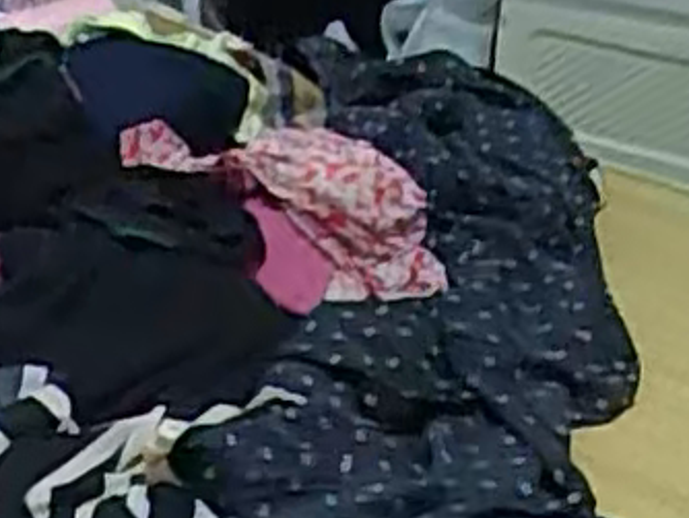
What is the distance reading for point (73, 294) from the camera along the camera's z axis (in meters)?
0.896

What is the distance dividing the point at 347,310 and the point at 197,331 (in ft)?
0.400

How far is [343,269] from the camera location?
1.045 metres

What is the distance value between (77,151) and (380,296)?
10.05 inches

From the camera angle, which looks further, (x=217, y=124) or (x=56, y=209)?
(x=217, y=124)

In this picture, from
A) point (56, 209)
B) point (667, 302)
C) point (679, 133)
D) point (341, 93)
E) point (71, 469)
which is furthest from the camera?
point (679, 133)

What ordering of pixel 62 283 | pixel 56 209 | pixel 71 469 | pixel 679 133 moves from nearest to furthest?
pixel 71 469 → pixel 62 283 → pixel 56 209 → pixel 679 133

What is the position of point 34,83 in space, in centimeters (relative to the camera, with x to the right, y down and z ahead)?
(-25.8, -14.5, 110.0)

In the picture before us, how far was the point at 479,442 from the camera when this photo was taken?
0.870 m

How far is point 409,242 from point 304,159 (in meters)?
0.110

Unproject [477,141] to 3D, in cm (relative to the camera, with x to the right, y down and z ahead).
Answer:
(11.7, -10.4, 118.9)

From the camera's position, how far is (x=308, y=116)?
1.257m

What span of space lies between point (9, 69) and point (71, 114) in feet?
0.353

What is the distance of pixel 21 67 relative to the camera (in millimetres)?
1118

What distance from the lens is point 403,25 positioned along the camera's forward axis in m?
2.045

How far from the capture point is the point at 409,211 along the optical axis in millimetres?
1092

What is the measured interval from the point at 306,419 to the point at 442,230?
0.310m

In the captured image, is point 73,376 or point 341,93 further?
point 341,93

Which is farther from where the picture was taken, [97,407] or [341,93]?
[341,93]

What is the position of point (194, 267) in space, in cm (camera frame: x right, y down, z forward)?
(-10.9, 0.6, 97.3)

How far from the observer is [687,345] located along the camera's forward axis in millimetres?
1033

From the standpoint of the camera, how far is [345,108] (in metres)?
1.261

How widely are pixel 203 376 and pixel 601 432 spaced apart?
27.2 centimetres
